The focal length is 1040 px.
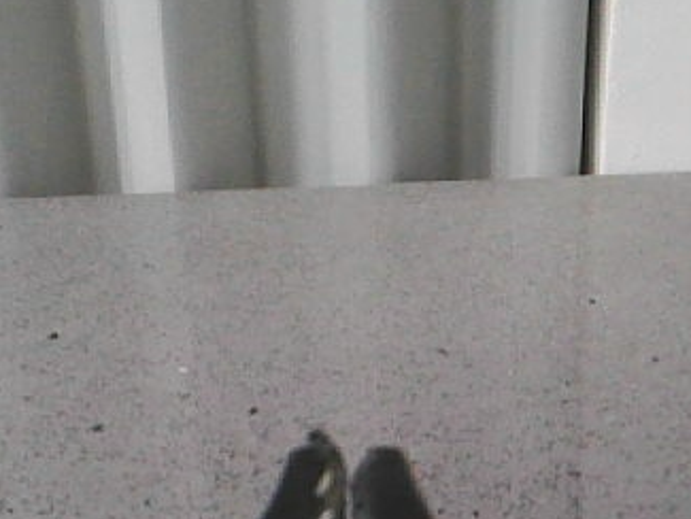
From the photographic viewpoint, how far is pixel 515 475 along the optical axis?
0.366 m

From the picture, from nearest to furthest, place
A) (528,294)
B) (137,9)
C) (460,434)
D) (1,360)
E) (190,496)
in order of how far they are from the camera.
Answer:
1. (190,496)
2. (460,434)
3. (1,360)
4. (528,294)
5. (137,9)

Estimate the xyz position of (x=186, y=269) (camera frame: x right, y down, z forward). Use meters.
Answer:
(-0.085, 0.005, 0.555)

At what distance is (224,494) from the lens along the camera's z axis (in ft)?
1.184

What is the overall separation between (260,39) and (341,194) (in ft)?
0.375

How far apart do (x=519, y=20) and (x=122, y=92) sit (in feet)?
0.850

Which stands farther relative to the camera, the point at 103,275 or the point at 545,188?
the point at 545,188

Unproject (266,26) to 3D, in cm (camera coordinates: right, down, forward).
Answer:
(-5.1, -15.0, 66.6)

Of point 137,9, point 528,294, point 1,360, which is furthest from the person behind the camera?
point 137,9

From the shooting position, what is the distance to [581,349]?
0.452 meters

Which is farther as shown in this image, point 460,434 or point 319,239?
point 319,239

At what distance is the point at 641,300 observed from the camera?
19.57 inches

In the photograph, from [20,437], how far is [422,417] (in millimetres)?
155

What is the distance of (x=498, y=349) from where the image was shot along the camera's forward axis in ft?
1.493

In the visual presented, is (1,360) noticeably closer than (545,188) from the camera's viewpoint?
Yes

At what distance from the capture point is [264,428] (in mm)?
401

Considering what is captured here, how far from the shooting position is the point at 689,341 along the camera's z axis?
457 millimetres

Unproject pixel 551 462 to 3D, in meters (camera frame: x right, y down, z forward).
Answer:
(0.073, 0.072, 0.372)

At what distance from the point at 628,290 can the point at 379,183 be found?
221 millimetres

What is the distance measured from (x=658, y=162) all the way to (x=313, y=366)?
33.5 cm

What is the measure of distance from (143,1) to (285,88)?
105 mm

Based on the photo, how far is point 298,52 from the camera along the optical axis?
667 mm

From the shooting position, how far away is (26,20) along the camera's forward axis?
2.178 feet
